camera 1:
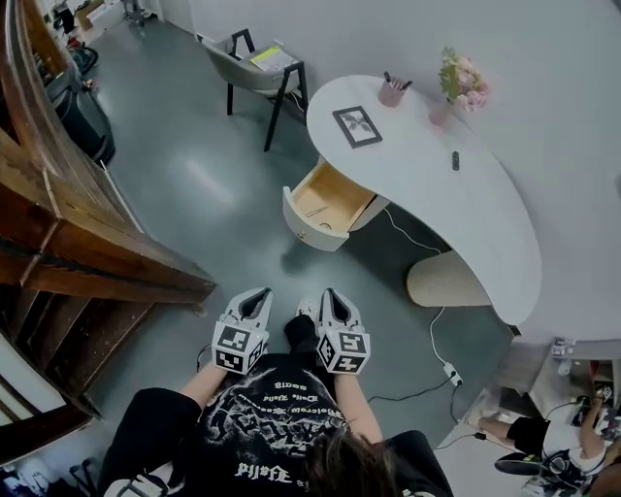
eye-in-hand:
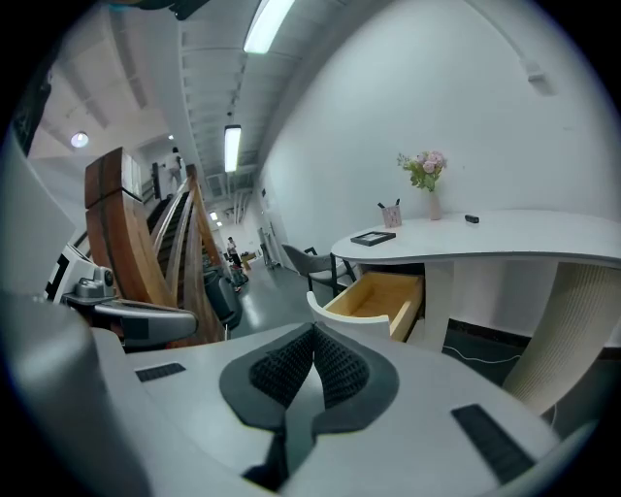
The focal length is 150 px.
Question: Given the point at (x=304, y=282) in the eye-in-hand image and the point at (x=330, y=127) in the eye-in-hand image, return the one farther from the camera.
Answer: point at (x=304, y=282) in the eye-in-hand image

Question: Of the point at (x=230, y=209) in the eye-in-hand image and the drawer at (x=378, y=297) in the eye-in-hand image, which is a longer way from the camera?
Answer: point at (x=230, y=209) in the eye-in-hand image

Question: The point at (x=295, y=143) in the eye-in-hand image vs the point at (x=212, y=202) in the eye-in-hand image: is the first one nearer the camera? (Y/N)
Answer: Y.

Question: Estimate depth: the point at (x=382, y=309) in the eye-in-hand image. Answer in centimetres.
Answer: 50

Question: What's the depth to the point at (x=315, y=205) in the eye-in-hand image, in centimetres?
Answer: 165

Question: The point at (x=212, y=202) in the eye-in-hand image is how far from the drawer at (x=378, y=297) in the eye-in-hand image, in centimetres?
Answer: 493

